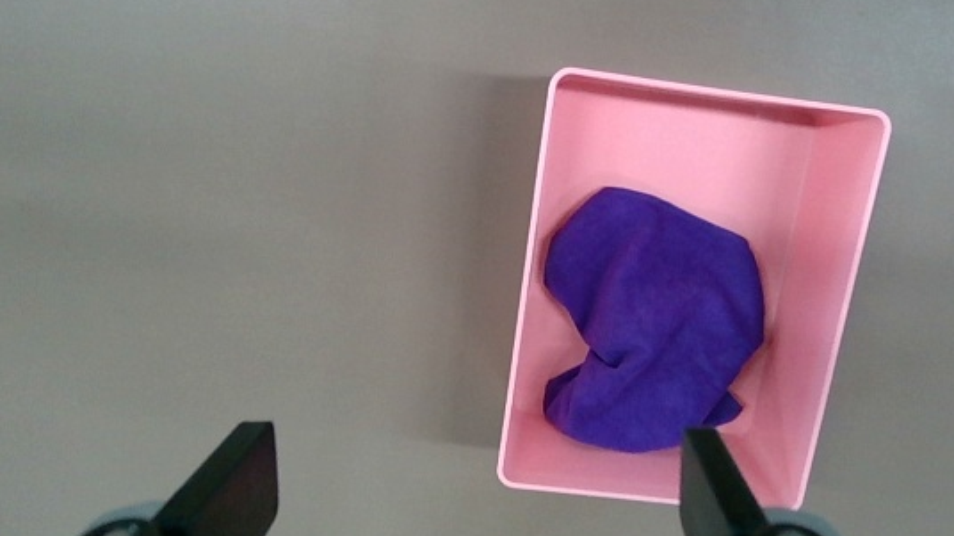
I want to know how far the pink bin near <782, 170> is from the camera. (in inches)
It's 22.9 inches away.
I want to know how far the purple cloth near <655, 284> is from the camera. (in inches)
It's 22.6 inches away.
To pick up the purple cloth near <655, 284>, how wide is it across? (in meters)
Roughly 0.162 meters.
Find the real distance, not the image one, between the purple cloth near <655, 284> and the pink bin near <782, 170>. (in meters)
I'd say 0.145 meters.
